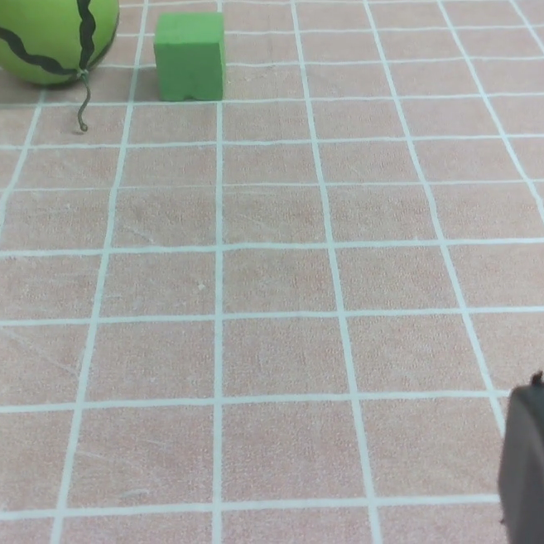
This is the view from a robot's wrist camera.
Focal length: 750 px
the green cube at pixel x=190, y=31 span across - 3.6 centimeters
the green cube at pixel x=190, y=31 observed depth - 40.0 centimeters
